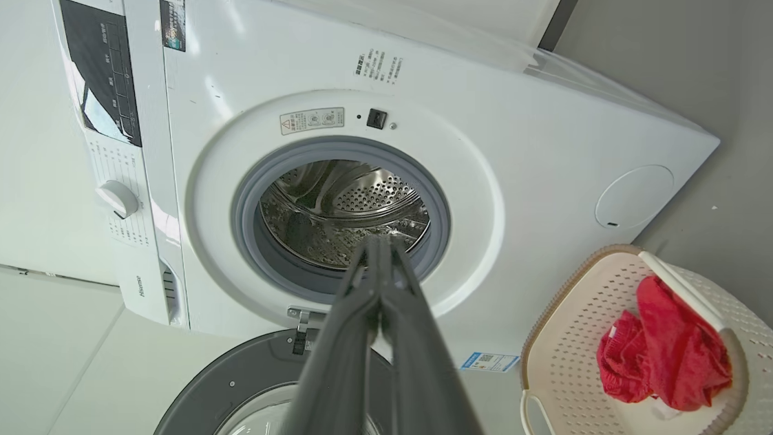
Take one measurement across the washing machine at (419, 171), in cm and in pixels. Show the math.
Real size ≈ 85.8 cm
Edges: (108, 232), (686, 119)
Size in pixels = sqrt((686 - 108)^2 + (232 - 119)^2) = 589 px
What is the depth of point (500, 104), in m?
0.403
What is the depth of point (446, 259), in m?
0.591
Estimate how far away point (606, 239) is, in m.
0.545
